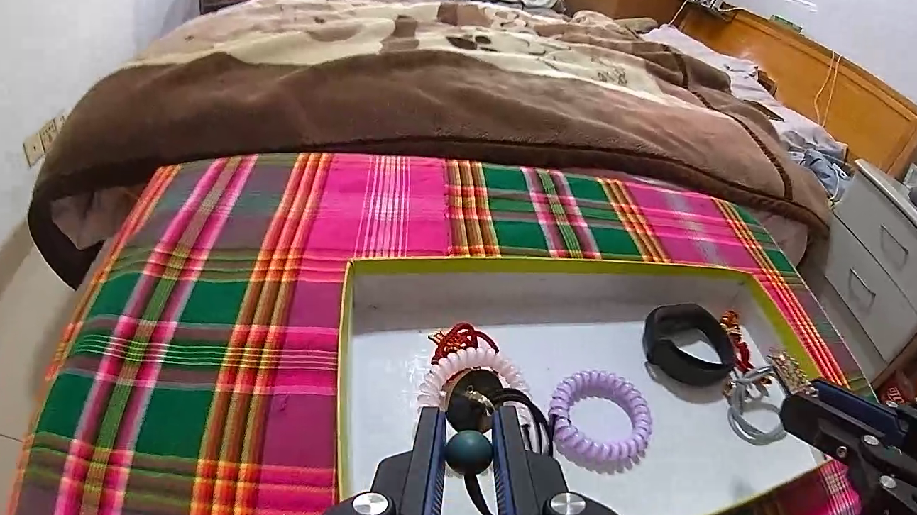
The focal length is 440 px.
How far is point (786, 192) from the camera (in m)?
0.75
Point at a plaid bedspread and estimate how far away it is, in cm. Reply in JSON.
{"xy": [186, 417], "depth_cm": 17.0}
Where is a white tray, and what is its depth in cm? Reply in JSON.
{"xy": [561, 318], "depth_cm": 25.1}
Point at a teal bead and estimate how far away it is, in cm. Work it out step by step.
Location: (470, 449)
Edges: (452, 436), (485, 469)
Span in the image = sqrt((485 - 452)^2 + (469 - 436)^2) = 47 px
Actual span: about 1.2 cm
Distance from the camera = focal length * actual span / span in the image = 440 * 1.2 / 47 = 11.2 cm
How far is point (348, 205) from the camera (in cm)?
30.1
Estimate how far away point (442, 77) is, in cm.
68.2
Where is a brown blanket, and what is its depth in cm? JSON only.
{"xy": [297, 68], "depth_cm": 60.0}
